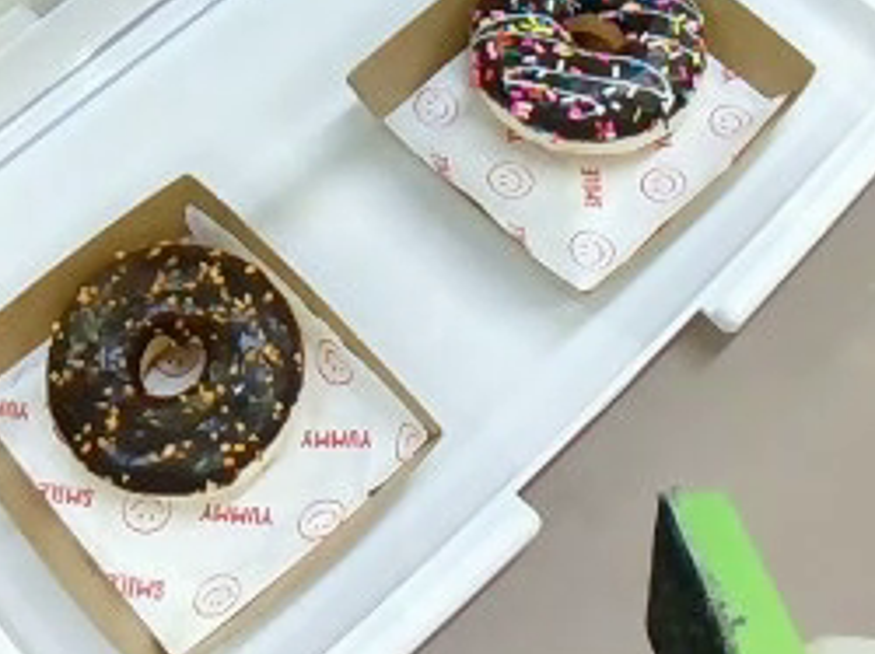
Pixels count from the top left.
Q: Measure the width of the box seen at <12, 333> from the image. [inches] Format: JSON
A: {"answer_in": 5.3}
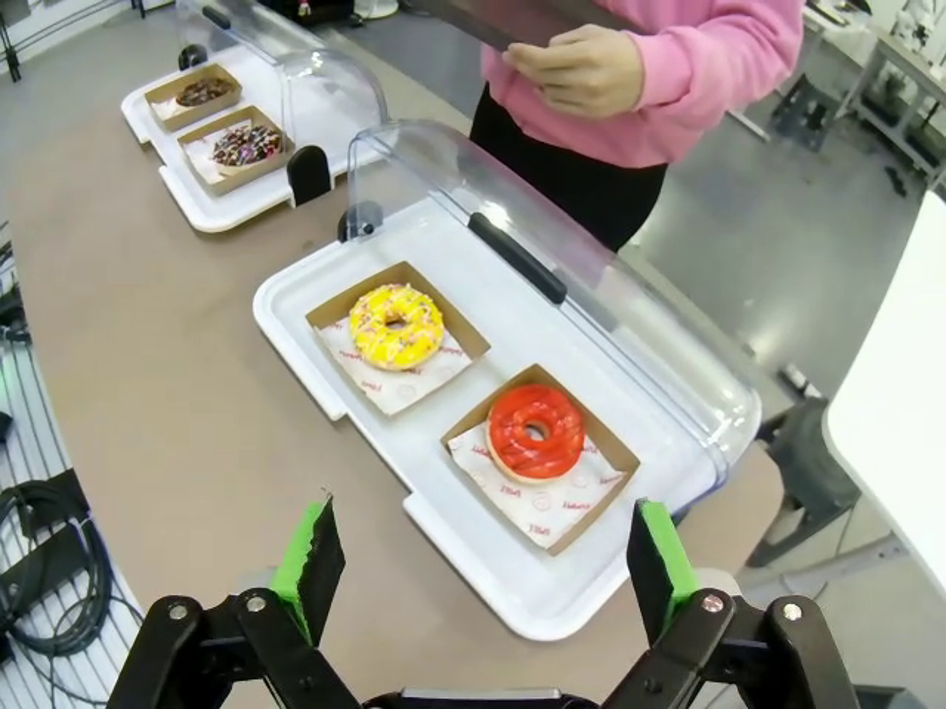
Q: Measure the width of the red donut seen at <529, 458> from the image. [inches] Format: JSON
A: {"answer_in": 3.5}
